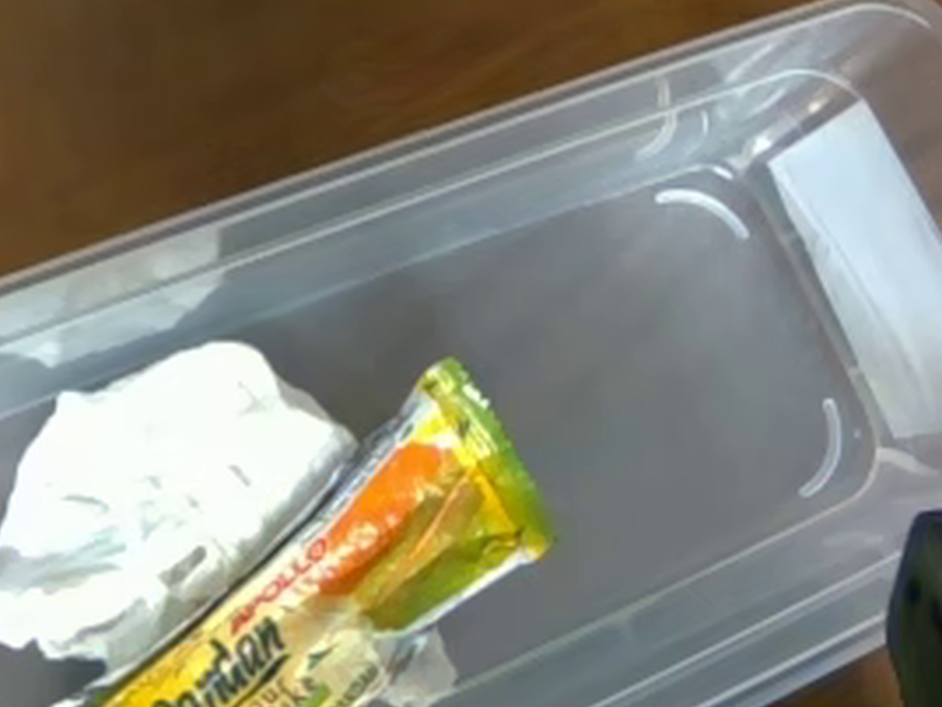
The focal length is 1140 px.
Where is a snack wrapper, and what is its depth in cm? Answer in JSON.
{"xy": [432, 519], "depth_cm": 28.1}
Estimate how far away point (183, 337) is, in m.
0.327
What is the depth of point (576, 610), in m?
0.320
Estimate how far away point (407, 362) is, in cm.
33.6
